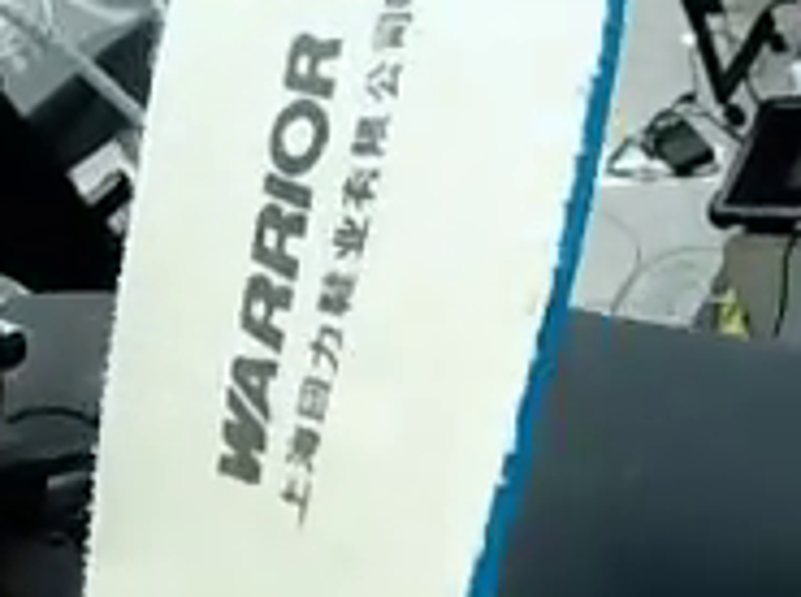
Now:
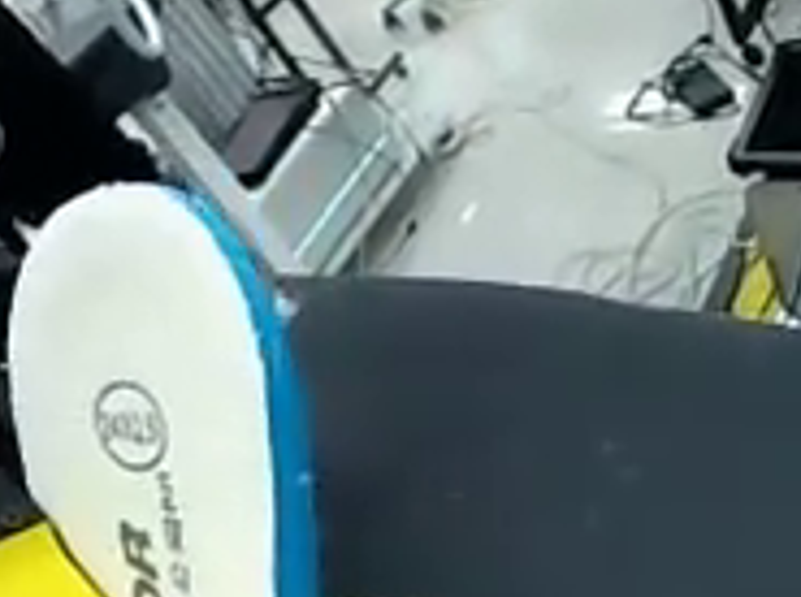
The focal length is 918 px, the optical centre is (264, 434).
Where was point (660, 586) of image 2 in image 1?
[664, 581]
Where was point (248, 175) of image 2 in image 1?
hidden
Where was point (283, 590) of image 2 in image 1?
moved
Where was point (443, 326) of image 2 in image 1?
hidden
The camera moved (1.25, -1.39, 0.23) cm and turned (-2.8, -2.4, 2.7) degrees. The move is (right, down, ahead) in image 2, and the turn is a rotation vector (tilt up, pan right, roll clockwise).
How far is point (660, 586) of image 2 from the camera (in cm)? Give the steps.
In image 1: (664, 581)
Lens distortion: too large to triangulate
Estimated depth ~ 18.7 cm
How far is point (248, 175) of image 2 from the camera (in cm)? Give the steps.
In image 1: hidden, so can't triangulate
Estimated depth ~ 166.9 cm
